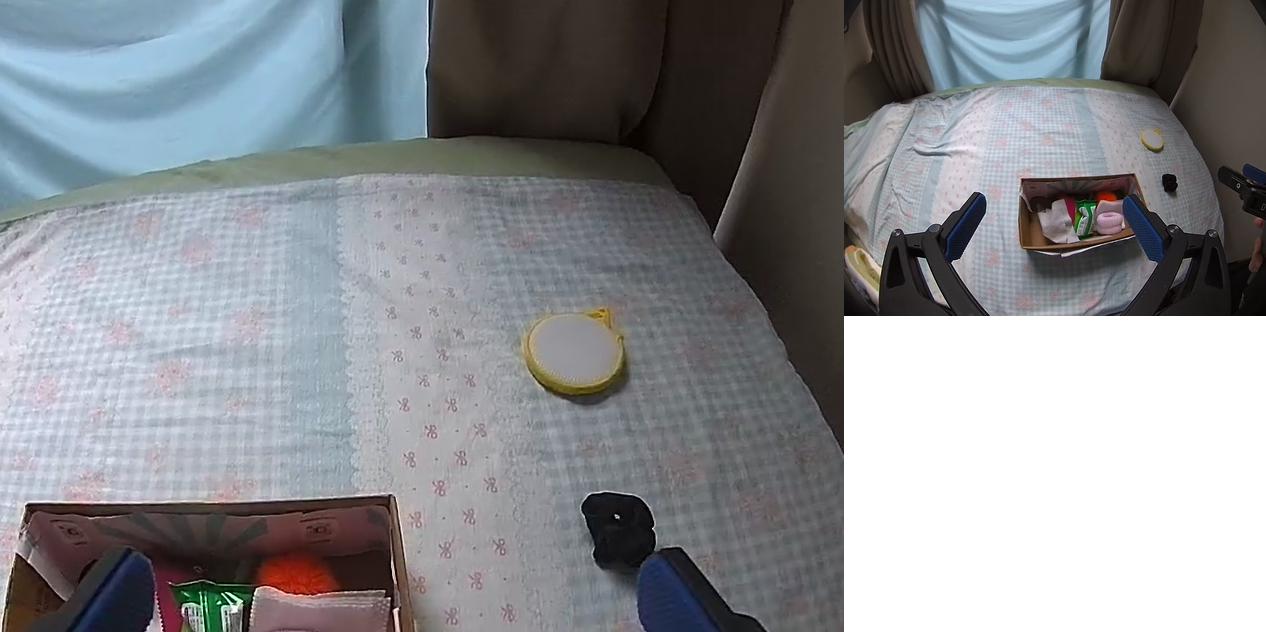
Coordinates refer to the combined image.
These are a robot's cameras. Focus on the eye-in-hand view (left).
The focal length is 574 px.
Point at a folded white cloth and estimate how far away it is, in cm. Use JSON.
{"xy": [322, 611], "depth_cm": 41.1}
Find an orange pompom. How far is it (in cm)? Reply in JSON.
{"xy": [296, 575], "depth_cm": 42.2}
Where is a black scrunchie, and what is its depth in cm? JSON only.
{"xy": [618, 528], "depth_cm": 45.4}
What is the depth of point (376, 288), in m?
0.670
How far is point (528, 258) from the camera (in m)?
0.695
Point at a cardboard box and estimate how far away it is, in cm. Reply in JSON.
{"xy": [406, 631], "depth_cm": 36.3}
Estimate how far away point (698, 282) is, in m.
0.662
